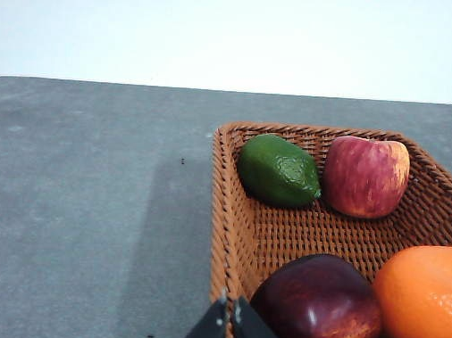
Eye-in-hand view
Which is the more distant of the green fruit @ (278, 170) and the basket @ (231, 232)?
Looks like the green fruit.
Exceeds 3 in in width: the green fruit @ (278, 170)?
no
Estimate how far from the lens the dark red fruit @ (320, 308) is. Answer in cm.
Around 19.7 cm.
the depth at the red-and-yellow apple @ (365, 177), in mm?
Maybe 331 mm.
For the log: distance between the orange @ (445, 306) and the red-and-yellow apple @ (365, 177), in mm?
Close to 147 mm.
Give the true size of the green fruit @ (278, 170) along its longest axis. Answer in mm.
82 mm or so.
